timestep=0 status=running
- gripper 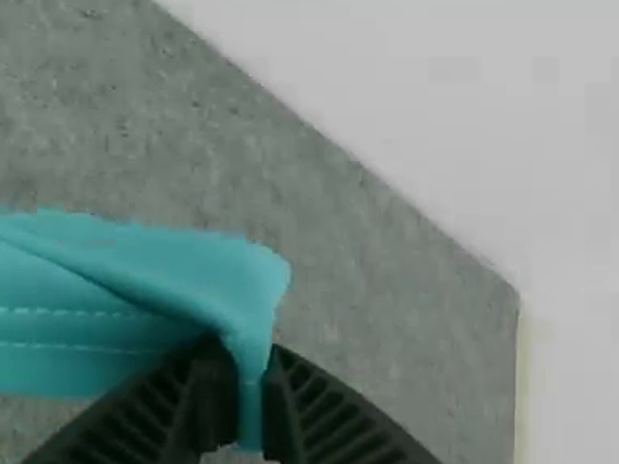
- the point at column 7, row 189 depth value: 33 centimetres.
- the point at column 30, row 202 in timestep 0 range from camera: 34 centimetres.
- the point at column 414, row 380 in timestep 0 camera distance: 51 centimetres.
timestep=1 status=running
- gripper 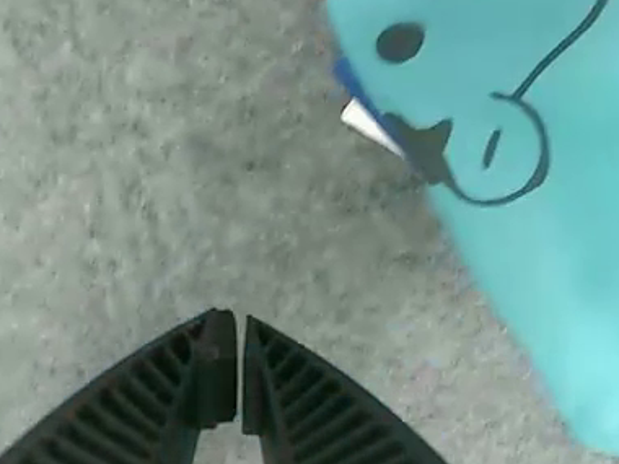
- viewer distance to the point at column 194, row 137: 23 centimetres.
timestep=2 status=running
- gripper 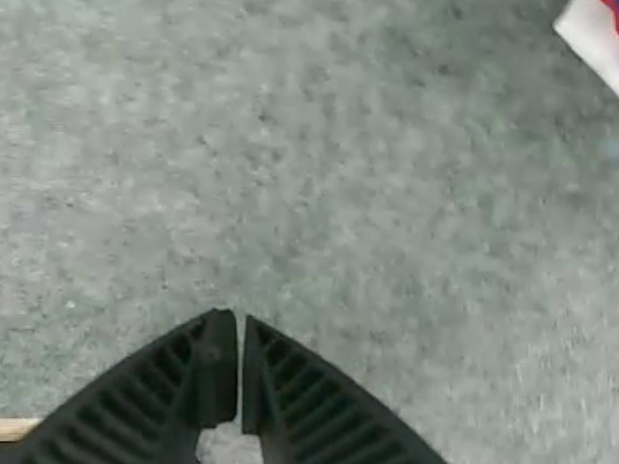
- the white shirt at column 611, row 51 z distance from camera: 21 centimetres.
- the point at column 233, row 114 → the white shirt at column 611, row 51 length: 11 centimetres.
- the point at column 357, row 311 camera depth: 24 centimetres.
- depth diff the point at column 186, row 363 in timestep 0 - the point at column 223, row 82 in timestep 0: -33 centimetres.
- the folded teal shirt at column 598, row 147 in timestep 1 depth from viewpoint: 17 centimetres.
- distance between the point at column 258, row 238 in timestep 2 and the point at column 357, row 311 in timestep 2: 4 centimetres.
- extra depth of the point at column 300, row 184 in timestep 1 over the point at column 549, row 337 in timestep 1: 5 centimetres.
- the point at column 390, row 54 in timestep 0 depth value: 44 centimetres.
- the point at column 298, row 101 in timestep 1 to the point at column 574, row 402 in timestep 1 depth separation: 4 centimetres.
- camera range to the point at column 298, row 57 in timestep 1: 22 centimetres.
